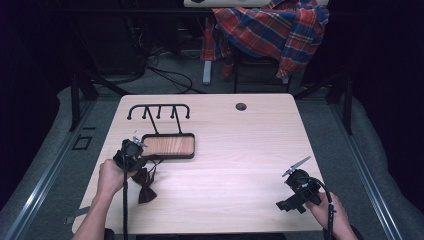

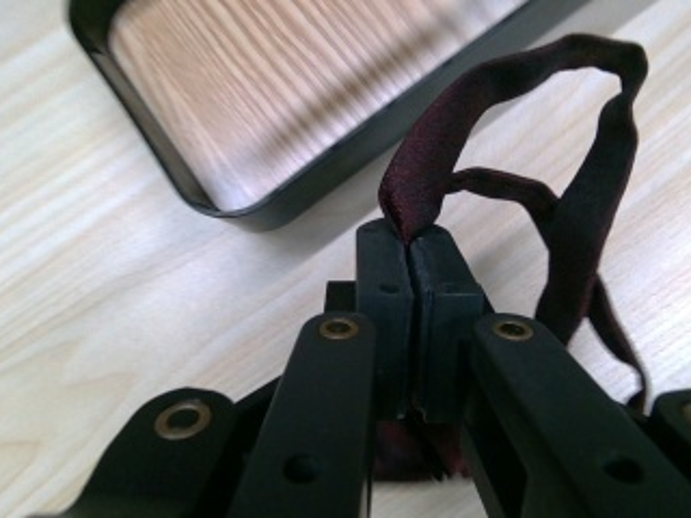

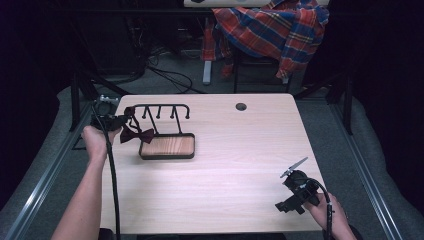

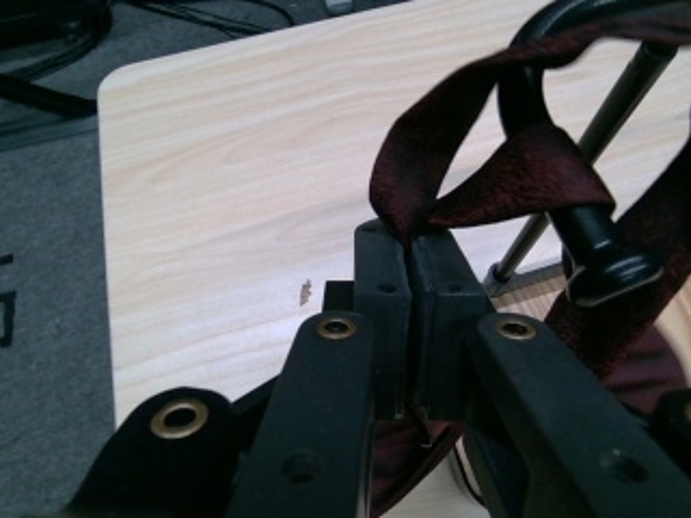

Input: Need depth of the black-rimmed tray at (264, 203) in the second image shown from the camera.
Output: 13.0 centimeters
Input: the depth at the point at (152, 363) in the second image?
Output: 16.2 centimeters
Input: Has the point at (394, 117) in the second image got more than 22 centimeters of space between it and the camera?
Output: no
